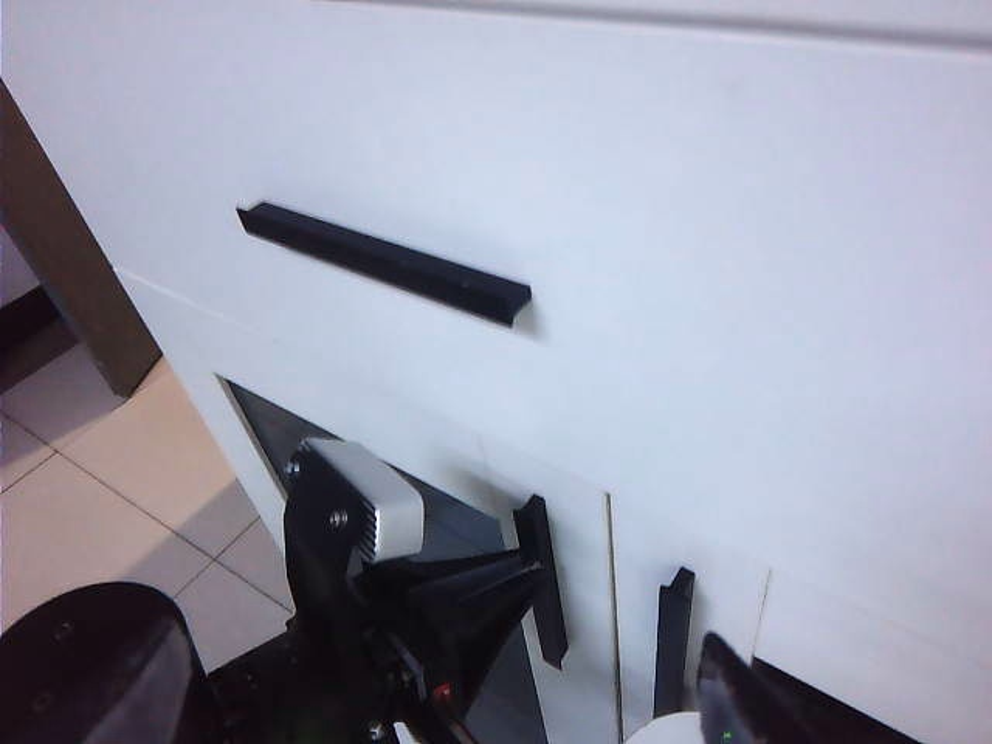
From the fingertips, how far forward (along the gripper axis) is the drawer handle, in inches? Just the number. 7.4
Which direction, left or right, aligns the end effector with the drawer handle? left
